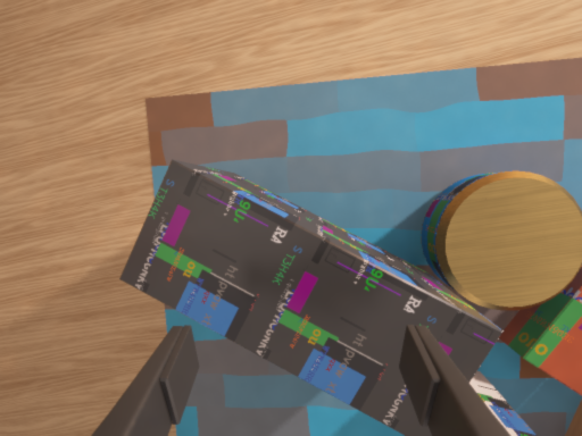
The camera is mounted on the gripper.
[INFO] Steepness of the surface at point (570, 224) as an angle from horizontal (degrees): 0
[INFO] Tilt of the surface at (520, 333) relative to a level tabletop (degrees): 90
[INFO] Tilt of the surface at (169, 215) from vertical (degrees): 90
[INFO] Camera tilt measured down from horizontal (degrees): 82
